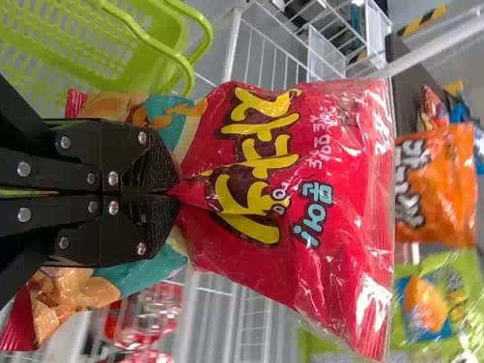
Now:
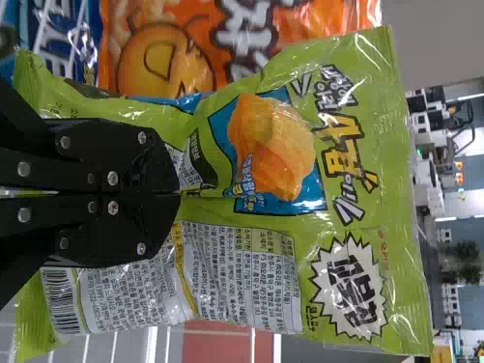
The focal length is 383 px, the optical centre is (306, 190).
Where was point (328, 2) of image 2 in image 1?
[439, 161]
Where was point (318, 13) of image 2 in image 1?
[433, 169]
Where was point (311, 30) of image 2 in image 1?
[430, 180]
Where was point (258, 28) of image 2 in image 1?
[400, 182]
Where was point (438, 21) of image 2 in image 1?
out of view
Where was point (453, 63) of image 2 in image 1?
out of view
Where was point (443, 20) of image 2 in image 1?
out of view
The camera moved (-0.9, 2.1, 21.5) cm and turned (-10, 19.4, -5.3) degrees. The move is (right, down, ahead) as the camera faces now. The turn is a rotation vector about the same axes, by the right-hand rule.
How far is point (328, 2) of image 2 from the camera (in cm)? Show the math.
Same point in image 1: (439, 161)
Lens distortion: small
With the camera's turn undone = (439, 161) rotated by (10, -19.4, 5.3) degrees = (311, 102)
Parallax in y = 102 − 2 = 100 px
Pixels from centre = 102 − 190 = -88 px
Depth = (focal length × move down − pixels from centre × move ahead) ÷ parallax = (383 × 2.1 − (-88) × 21.5) ÷ 100 = (804.3 − (-1892)) ÷ 100 = 2696.3 ÷ 100 = 27.0 cm
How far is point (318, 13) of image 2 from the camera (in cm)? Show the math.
Same point in image 1: (433, 169)
Lens distortion: small
With the camera's turn undone = (433, 169) rotated by (10, -19.4, 5.3) degrees = (304, 109)
Parallax in y = 109 − 13 = 96 px
Pixels from centre = 109 − 190 = -81 px
Depth = (focal length × move down − pixels from centre × move ahead) ÷ parallax = (383 × 2.1 − (-81) × 21.5) ÷ 96 = (804.3 − (-1741.5)) ÷ 96 = 2545.8 ÷ 96 = 26.5 cm
